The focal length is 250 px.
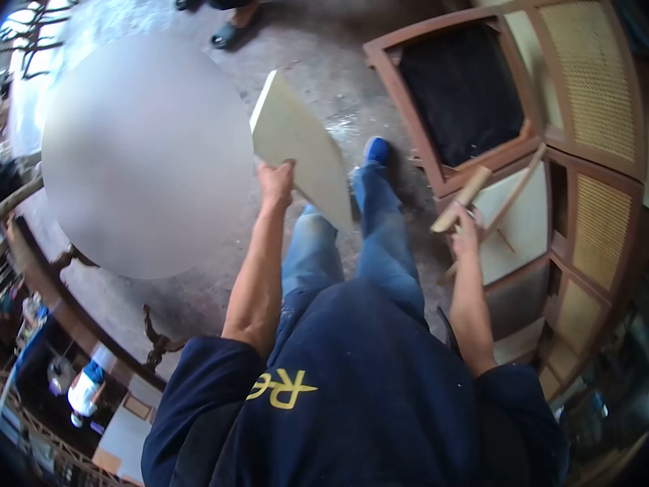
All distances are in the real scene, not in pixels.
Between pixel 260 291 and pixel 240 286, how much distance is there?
0.035 m

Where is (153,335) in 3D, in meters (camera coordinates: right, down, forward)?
(-1.454, 0.802, 1.658)

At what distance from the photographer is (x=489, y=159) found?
58.3 cm

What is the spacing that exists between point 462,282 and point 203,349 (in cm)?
46.0

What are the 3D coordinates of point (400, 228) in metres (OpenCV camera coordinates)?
(0.214, -0.041, 0.685)

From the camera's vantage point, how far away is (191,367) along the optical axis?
0.770 feet

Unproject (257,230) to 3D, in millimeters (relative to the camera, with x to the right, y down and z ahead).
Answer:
(-117, -22, 424)

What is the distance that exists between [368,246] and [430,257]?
759 millimetres

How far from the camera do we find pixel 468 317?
1.245 feet

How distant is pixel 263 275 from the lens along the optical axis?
40.1 cm

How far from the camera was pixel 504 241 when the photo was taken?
28.68 inches

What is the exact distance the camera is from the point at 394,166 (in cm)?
108.3

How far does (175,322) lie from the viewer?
1.898 m

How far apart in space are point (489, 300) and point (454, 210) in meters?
0.624

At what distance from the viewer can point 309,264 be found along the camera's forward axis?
0.614 meters

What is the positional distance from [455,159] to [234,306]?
2.231ft

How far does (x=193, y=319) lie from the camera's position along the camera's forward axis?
6.027 feet

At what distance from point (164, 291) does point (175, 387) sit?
6.236 feet
